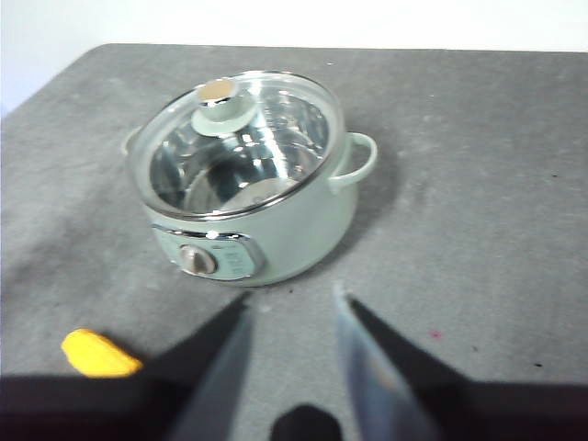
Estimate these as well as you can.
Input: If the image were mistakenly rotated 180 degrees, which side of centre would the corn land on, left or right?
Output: Right.
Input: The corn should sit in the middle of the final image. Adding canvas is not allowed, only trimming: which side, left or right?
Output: Right.
